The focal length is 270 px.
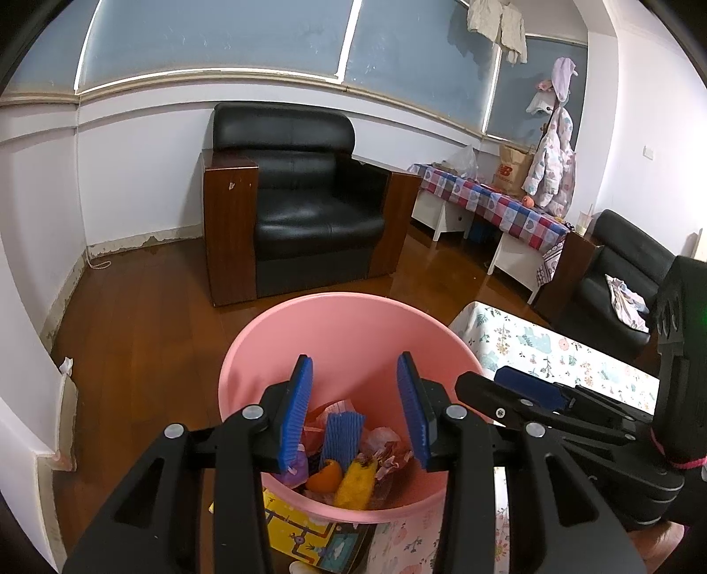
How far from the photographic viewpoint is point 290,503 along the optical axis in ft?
0.38

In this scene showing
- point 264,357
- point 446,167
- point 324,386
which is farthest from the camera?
point 446,167

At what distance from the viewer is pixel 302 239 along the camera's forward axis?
0.96 m

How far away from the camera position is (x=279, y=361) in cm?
26.4

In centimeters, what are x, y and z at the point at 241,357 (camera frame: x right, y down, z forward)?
(-9.3, 5.5, 20.5)

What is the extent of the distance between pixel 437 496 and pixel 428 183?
204.1 cm

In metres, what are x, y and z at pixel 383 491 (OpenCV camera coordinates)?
(0.032, 0.221, 0.240)

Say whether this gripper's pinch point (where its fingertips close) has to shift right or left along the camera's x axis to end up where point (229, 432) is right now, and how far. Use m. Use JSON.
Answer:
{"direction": "left", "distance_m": 0.036}

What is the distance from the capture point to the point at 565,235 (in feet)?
3.70

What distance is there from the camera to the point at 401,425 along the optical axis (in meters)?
0.31

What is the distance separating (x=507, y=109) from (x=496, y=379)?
8.811 feet

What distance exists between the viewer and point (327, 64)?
1.19 metres

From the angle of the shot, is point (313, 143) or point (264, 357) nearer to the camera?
point (264, 357)

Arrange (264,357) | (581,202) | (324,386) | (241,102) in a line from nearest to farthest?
(264,357) → (324,386) → (241,102) → (581,202)

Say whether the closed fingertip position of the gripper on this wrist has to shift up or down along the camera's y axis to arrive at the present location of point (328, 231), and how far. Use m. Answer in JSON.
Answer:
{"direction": "up", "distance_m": 0.259}

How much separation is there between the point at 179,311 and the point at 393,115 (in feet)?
5.70

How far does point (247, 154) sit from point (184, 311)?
769mm

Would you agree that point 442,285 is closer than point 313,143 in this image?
No

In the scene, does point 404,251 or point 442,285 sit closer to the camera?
point 442,285

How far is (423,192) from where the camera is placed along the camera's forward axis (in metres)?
1.98

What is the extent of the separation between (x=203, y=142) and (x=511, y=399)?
63.17 inches

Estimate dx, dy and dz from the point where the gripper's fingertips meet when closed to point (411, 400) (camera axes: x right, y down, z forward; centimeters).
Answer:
(2.0, 0.5, -4.0)

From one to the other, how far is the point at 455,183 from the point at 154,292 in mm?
1880

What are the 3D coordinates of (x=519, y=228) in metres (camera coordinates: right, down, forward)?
(0.979, -0.373, 1.371)

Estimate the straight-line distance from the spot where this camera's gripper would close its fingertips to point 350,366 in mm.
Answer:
200

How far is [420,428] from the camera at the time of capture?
74 mm

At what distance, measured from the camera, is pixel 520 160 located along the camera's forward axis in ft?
4.83
